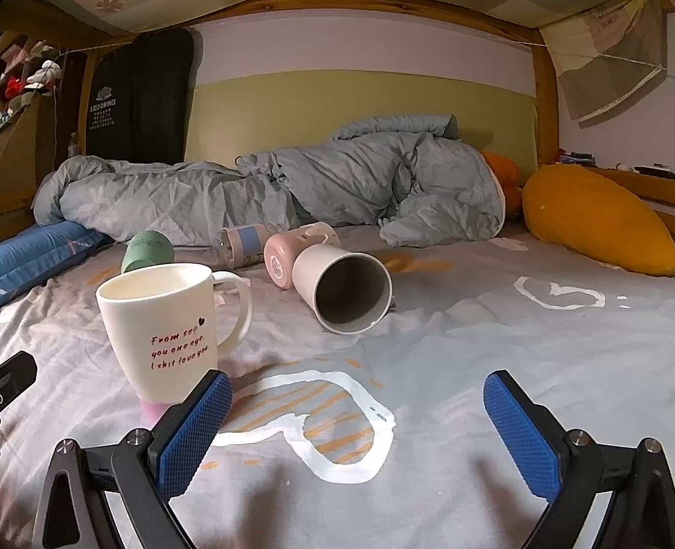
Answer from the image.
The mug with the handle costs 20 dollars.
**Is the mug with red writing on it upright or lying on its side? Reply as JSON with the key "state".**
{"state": "upright"}

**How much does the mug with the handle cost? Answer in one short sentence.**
The mug with the handle costs 20 dollars.

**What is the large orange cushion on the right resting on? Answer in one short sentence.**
The orange cushion is resting on the bed.

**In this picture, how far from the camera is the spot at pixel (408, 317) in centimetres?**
31.5 cm

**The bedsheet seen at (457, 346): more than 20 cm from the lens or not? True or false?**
true

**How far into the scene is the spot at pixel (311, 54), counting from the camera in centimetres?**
92.9 cm

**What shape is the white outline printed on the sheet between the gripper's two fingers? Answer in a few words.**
A rounded heart shape

